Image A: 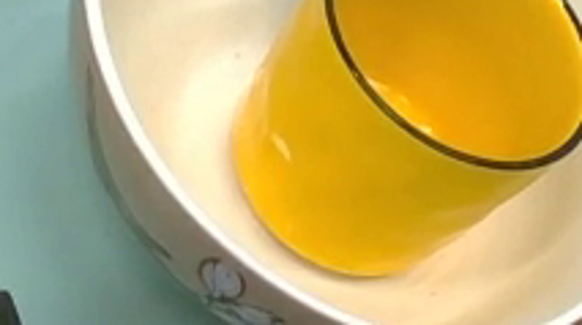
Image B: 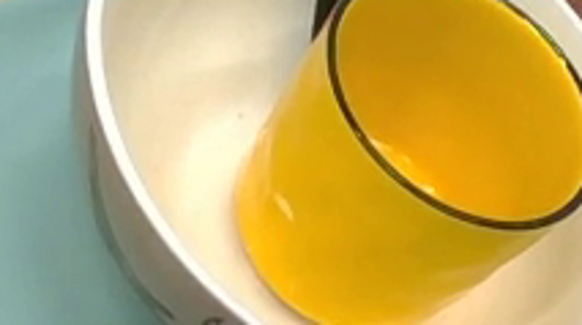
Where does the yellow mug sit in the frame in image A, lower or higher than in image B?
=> higher
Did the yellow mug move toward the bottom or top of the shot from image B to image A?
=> top
